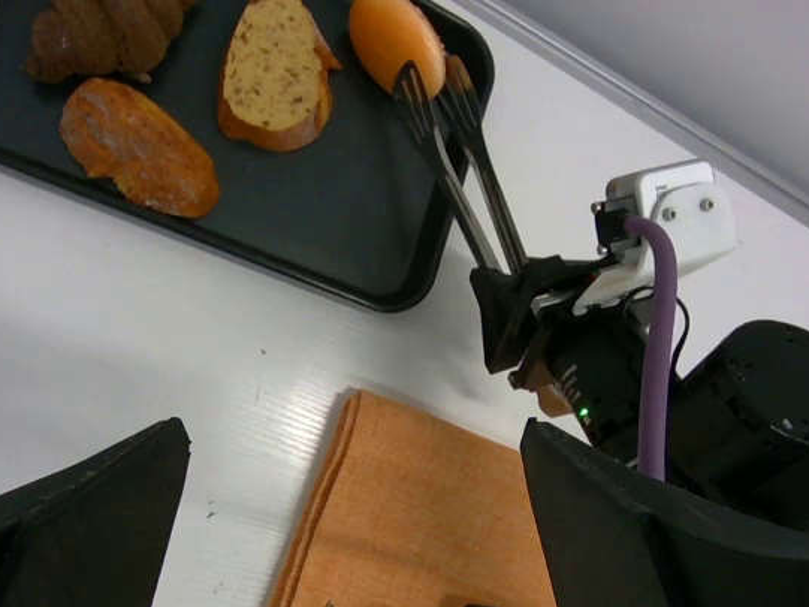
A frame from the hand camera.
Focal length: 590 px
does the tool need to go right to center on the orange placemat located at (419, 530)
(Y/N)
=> Y.
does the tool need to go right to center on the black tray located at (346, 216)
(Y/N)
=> N.
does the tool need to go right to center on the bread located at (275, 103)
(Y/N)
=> N.
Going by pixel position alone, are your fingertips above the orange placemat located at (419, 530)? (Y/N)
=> Y.
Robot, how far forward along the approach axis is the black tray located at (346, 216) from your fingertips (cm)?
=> 28 cm.
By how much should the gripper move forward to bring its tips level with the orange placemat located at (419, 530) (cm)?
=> 10 cm.
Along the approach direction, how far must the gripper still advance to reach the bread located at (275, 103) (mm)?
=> 309 mm.
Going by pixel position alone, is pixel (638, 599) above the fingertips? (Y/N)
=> N.
